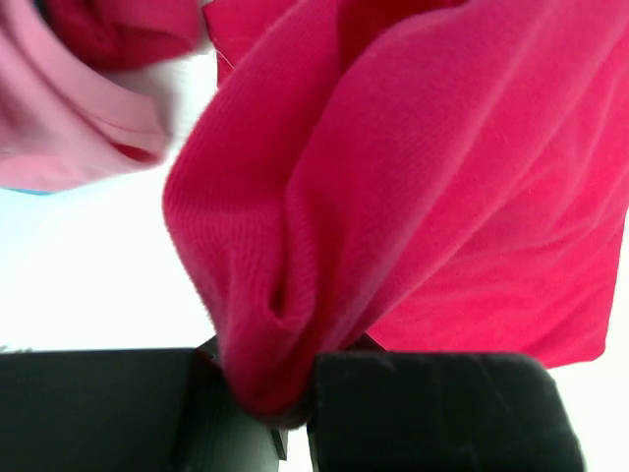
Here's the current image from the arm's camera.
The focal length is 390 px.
Input: What's the depth to the point at (40, 325)?
Output: 0.252 m.
Input: How much distance lies between the point at (40, 325) and the point at (134, 74), point to point?
Output: 0.179 m.
Input: Depth of the point at (38, 67) from the viewer?
Output: 0.144 m.
Input: In this picture, how far from the camera is the point at (111, 103)?
Output: 0.163 m.
Input: What's the as-the-crow-flies distance from the point at (104, 147) to the point at (75, 20)?
Output: 0.051 m.
Input: Estimate the depth separation of the point at (104, 147) relative to the point at (288, 251).
Output: 0.097 m.
